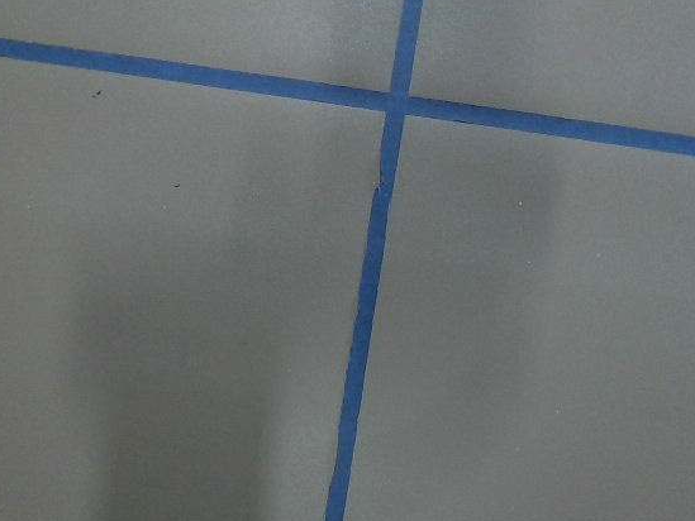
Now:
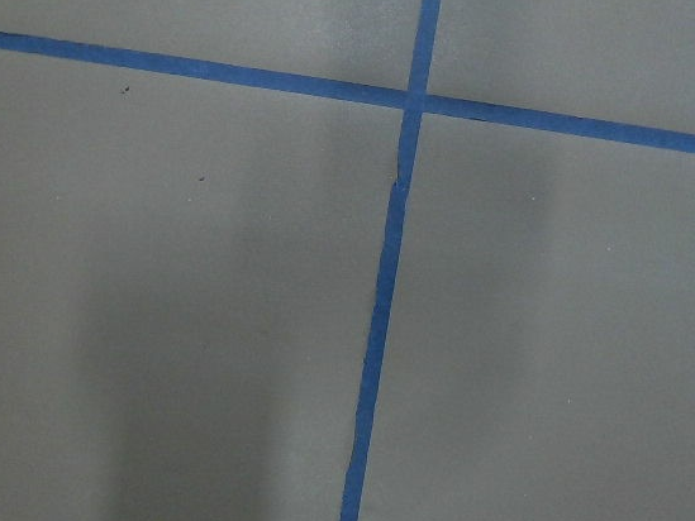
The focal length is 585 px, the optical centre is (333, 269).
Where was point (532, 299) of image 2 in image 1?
[519, 306]
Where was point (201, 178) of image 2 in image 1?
[177, 185]
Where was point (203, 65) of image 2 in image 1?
[177, 67]
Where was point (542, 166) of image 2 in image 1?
[529, 169]
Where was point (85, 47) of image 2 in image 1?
[54, 49]
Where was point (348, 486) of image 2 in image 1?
[332, 499]
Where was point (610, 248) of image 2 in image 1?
[600, 254]
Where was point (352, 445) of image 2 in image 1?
[335, 458]
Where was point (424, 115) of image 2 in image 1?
[407, 118]
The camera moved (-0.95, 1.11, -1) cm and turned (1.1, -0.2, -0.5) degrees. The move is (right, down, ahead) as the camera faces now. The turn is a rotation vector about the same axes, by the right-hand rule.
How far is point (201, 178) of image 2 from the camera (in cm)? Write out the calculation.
Same point in image 1: (177, 185)
Lens distortion: small
Corrected for the turn = (177, 185) rotated by (-1.1, 0.2, 0.5) degrees = (180, 195)
Parallax in x = 180 - 201 = -21 px
Pixels from centre = 180 - 333 = -153 px
Depth = (focal length * move right - pixels from centre * move ahead) / parallax = (585 * (-0.95) - (-153) * (-1)) / (-21) = (-555.75 - 153) / (-21) = -708.75 / (-21) = 33.8 cm
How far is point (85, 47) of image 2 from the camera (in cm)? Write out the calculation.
Same point in image 1: (54, 49)
Lens distortion: small
Corrected for the turn = (54, 49) rotated by (-1.1, 0.2, 0.5) degrees = (60, 60)
Parallax in x = 60 - 85 = -25 px
Pixels from centre = 60 - 333 = -273 px
Depth = (focal length * move right - pixels from centre * move ahead) / parallax = (585 * (-0.95) - (-273) * (-1)) / (-25) = (-555.75 - 273) / (-25) = -828.75 / (-25) = 33.1 cm
